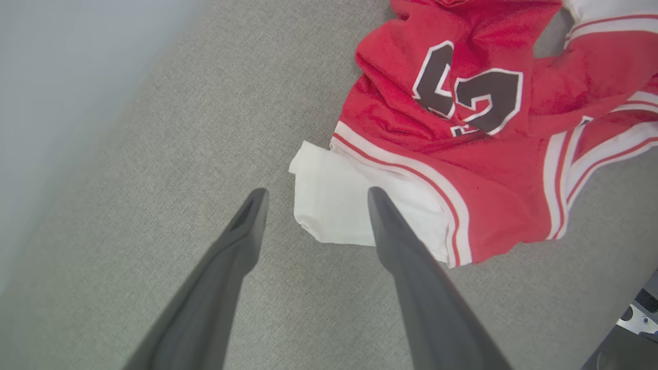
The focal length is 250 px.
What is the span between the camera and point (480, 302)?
7.92 inches

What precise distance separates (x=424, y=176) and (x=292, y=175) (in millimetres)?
109

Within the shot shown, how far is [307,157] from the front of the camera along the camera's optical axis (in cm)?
18.9

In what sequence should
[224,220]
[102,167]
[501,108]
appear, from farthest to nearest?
[102,167]
[224,220]
[501,108]

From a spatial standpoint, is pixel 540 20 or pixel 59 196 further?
pixel 59 196

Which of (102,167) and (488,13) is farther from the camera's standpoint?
(102,167)

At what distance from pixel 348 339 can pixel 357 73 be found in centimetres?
22.9

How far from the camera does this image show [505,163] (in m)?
0.19

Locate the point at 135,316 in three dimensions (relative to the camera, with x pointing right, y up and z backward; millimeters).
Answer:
(-182, -134, -229)

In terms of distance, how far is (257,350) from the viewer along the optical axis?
0.21 meters

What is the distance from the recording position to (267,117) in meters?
0.23

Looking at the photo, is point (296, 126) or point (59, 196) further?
point (59, 196)

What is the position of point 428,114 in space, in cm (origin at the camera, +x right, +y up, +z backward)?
(7.5, 4.5, -18.4)

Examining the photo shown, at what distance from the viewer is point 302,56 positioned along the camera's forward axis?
23.7cm

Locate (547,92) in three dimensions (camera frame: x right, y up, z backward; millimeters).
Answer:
(160, 61, -176)

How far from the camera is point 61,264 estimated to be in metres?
0.25

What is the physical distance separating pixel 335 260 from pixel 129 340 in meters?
0.21

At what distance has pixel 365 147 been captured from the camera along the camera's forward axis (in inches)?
8.12

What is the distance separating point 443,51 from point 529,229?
0.487 feet

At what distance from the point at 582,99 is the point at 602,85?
16 mm

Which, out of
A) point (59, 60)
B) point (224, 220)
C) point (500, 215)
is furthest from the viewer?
point (59, 60)

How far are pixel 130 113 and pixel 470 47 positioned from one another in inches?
13.17

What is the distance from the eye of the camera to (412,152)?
0.20 metres
